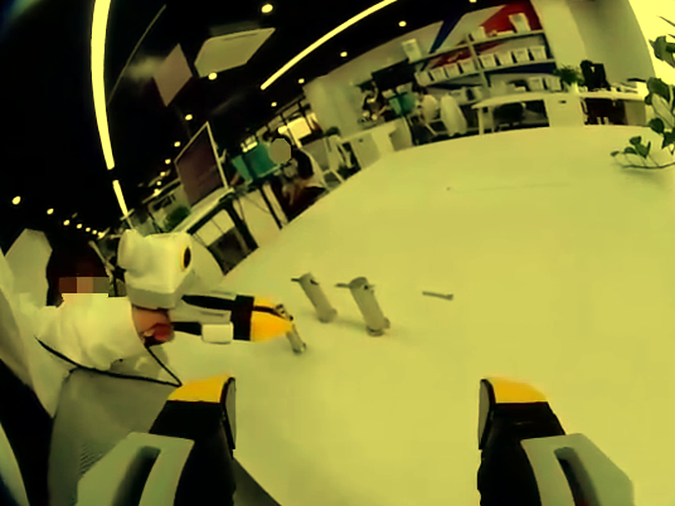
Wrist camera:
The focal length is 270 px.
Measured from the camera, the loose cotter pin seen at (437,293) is 28 centimeters away.
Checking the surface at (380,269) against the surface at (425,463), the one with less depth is the surface at (425,463).
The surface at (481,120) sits 245 centimeters from the camera.
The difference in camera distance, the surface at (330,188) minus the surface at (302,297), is 228 centimeters.
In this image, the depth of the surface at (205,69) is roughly 255 centimeters.
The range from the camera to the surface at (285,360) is 29 centimeters.
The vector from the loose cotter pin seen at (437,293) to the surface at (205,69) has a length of 377 centimeters.
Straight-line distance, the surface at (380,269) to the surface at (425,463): 27 centimeters.
